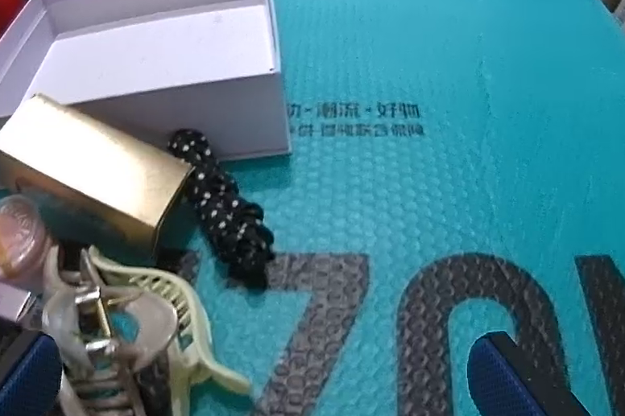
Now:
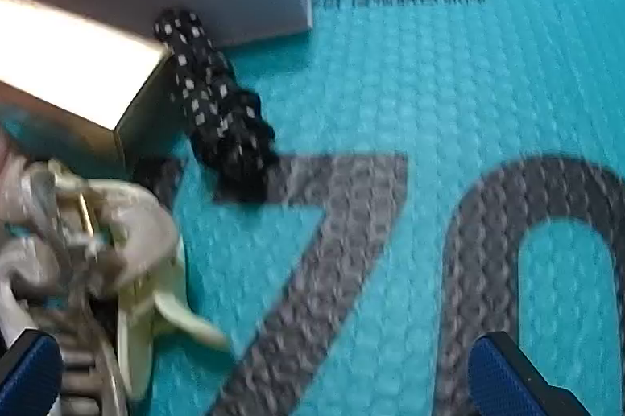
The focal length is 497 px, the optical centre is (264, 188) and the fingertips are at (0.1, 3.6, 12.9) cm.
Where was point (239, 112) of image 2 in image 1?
[251, 221]
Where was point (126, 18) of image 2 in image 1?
[145, 133]
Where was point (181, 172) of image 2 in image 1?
[198, 262]
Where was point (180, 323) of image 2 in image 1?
[216, 373]
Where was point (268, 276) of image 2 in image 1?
[274, 340]
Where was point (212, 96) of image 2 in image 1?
[226, 206]
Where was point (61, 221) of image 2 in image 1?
[105, 300]
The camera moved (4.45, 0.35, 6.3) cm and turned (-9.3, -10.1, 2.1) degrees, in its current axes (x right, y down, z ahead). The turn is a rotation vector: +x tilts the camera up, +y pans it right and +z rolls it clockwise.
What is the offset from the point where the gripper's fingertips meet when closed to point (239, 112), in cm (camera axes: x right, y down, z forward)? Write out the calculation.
Match in image 1: (251, 221)
Lens distortion: small
Without the rotation = (251, 221) rotated by (9.3, 10.1, -2.1) degrees = (339, 139)
Shift in x = 339 - 239 = 100 px
Pixels from centre = 339 - 264 = 75 px
Depth = (focal length * move right - pixels from centre * move ahead) / shift = (497 * 4.45 - 75 * 6.3) / 100 = (2211.65 - 472.5) / 100 = 1739.15 / 100 = 17.4 cm
Right of the camera = (x - centre x) * depth / focal length = (239 - 264) * 17.4 / 497 = -0.9 cm
Down from the camera = (y - centre y) * depth / focal length = (112 - 188) * 17.4 / 497 = -2.7 cm
Offset = (right, down, depth) - fingertips = (-0.9, -2.7, 17.4) - (0.1, 3.6, 12.9) = (-1.0, -6.3, 4.5) cm
Is that point where the fingertips would close? no
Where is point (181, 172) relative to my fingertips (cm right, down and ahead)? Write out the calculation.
Match in image 1: (198, 262)
Lens distortion: small
Without the rotation = (198, 262) rotated by (9.3, 10.1, -2.1) degrees = (288, 181)
Shift in x = 288 - 181 = 107 px
Pixels from centre = 288 - 264 = 24 px
Depth = (focal length * move right - pixels from centre * move ahead) / shift = (497 * 4.45 - 24 * 6.3) / 107 = (2211.65 - 151.2) / 107 = 2060.45 / 107 = 19.3 cm
Right of the camera = (x - centre x) * depth / focal length = (181 - 264) * 19.3 / 497 = -3.2 cm
Down from the camera = (y - centre y) * depth / focal length = (172 - 188) * 19.3 / 497 = -0.6 cm
Offset = (right, down, depth) - fingertips = (-3.2, -0.6, 19.3) - (0.1, 3.6, 12.9) = (-3.3, -4.2, 6.4) cm
Is that point where the fingertips would close? no
